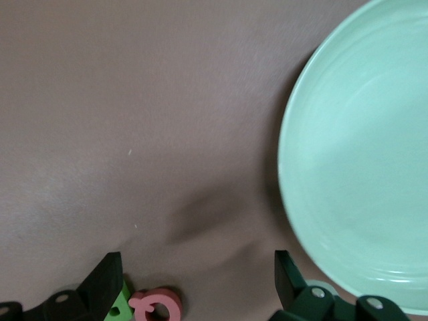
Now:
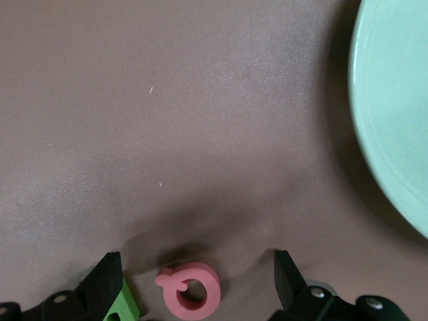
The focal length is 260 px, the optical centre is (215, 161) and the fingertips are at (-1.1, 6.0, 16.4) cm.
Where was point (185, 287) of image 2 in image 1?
[152, 308]
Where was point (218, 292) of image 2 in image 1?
[178, 313]
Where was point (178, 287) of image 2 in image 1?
[147, 308]
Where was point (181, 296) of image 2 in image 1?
[149, 316]
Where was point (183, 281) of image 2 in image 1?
[151, 304]
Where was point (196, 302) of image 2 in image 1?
[161, 320]
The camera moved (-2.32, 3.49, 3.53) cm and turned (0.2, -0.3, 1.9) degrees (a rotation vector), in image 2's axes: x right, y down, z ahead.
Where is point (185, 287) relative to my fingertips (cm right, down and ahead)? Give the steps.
In image 1: (152, 308)
Lens distortion: small
Without the rotation = (152, 308) rotated by (-0.2, 0.3, -1.9) degrees = (158, 311)
Parallax in x = 158 - 185 = -27 px
Pixels from centre = 158 - 215 = -57 px
Depth = (focal length * move right - pixels from centre * move ahead) / parallax = (260 * (-2.32) - (-57) * 3.53) / (-27) = (-603.2 - (-201.21)) / (-27) = -401.99 / (-27) = 14.9 cm
Right of the camera = (x - centre x) * depth / focal length = (185 - 215) * 14.9 / 260 = -1.7 cm
Down from the camera = (y - centre y) * depth / focal length = (287 - 161) * 14.9 / 260 = 7.2 cm
From the fingertips = (right, down, depth) - fingertips = (-1.7, 7.2, 14.9) - (-1.1, 6.0, 16.4) = (-0.6, 1.2, -1.5) cm
Between the fingers? maybe
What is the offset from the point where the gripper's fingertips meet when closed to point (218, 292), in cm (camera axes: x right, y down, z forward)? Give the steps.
In image 1: (178, 313)
Lens distortion: small
Without the rotation = (178, 313) rotated by (-0.2, 0.3, -1.9) degrees = (184, 315)
Parallax in x = 184 - 218 = -34 px
Pixels from centre = 184 - 215 = -31 px
Depth = (focal length * move right - pixels from centre * move ahead) / parallax = (260 * (-2.32) - (-31) * 3.53) / (-34) = (-603.2 - (-109.43)) / (-34) = -493.77 / (-34) = 14.5 cm
Right of the camera = (x - centre x) * depth / focal length = (218 - 215) * 14.5 / 260 = 0.2 cm
Down from the camera = (y - centre y) * depth / focal length = (292 - 161) * 14.5 / 260 = 7.3 cm
From the fingertips = (right, down, depth) - fingertips = (0.2, 7.3, 14.5) - (-1.1, 6.0, 16.4) = (1.3, 1.3, -1.9) cm
Between the fingers? maybe
